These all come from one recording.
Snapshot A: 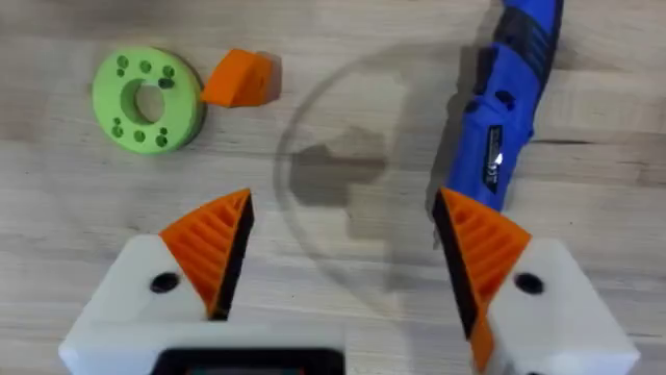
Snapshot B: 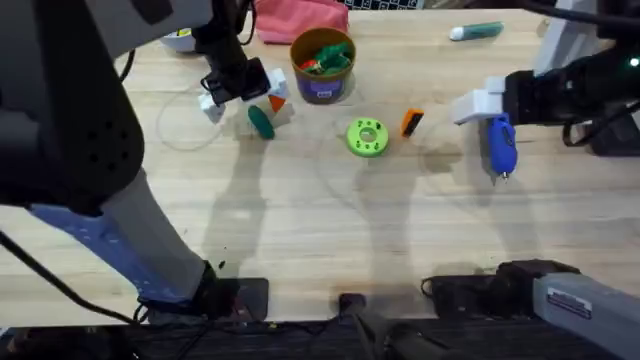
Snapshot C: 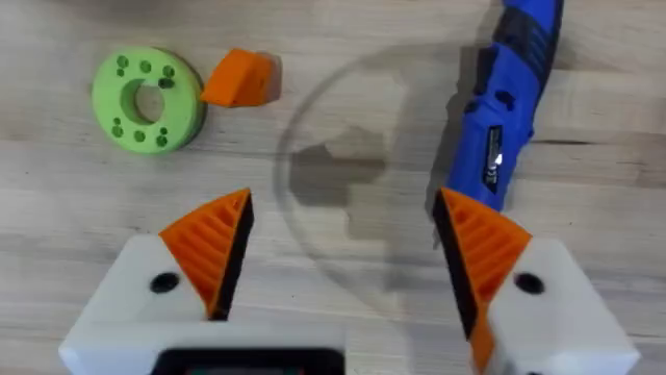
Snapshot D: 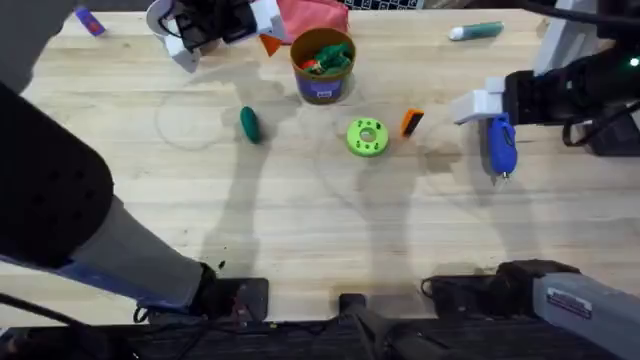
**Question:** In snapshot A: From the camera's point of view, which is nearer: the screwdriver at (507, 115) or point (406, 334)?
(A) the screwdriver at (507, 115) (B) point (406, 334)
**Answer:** A

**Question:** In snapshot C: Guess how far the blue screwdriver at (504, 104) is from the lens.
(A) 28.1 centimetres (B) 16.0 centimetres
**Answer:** A

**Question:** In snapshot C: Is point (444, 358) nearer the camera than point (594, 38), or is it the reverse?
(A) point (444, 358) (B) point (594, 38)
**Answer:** B

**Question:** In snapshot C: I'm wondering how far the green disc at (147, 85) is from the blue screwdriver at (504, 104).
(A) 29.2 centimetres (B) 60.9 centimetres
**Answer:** A

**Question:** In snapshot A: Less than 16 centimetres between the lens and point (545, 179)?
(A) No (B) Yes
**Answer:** A

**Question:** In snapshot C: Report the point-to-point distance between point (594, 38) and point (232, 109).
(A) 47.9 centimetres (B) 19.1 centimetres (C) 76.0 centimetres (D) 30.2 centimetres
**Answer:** D

